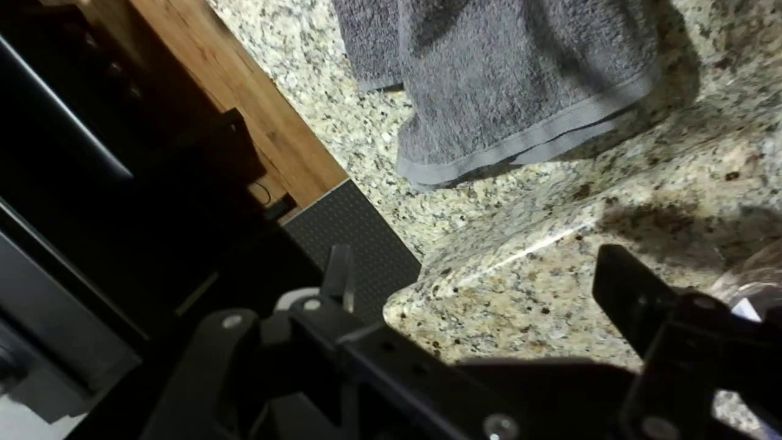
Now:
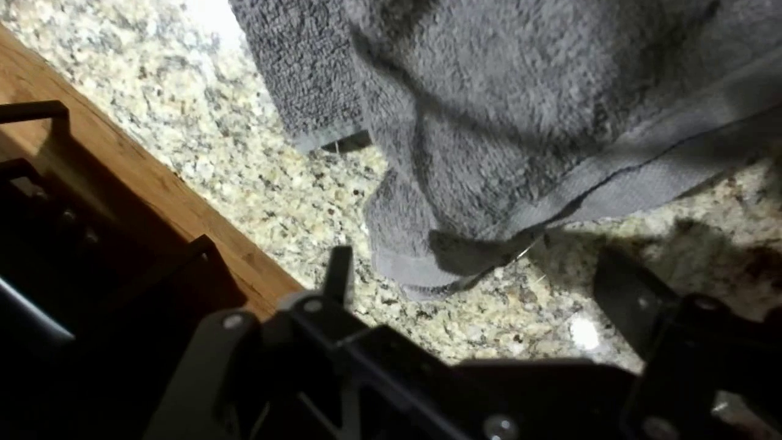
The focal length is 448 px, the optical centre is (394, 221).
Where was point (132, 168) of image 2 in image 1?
[176, 33]
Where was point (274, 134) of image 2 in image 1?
[338, 68]
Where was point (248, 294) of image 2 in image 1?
[268, 168]
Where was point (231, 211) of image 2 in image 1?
[303, 110]
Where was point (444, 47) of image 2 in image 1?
[447, 55]
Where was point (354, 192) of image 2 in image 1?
[381, 113]
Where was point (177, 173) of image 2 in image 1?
[273, 80]
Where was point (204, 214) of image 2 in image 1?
[237, 89]
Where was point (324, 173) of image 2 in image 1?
[365, 98]
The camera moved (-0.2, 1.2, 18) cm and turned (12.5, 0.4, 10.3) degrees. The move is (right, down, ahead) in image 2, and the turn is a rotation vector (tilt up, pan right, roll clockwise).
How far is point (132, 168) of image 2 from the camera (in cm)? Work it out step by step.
In image 1: (176, 33)
Lens distortion: small
With the camera's turn undone = (176, 33) rotated by (-12.5, -0.4, -10.3) degrees = (164, 178)
Shift in x = 164 - 132 = 32 px
Pixels from centre = 164 - 394 = -230 px
Depth = (focal length * move right - pixels from centre * move ahead) / shift = (448 * (-0.2) - (-230) * 18) / 32 = (-89.6 - (-4140)) / 32 = 4050.4 / 32 = 126.6 cm
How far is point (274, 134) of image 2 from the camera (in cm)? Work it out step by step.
In image 1: (338, 68)
Lens distortion: small
With the camera's turn undone = (338, 68) rotated by (-12.5, -0.4, -10.3) degrees = (321, 182)
Shift in y = 182 - 134 = 48 px
Pixels from centre = 182 - 221 = -39 px
Depth = (focal length * move down - pixels from centre * move ahead) / shift = (448 * 1.2 - (-39) * 18) / 48 = (537.6 - (-702)) / 48 = 1239.6 / 48 = 25.8 cm
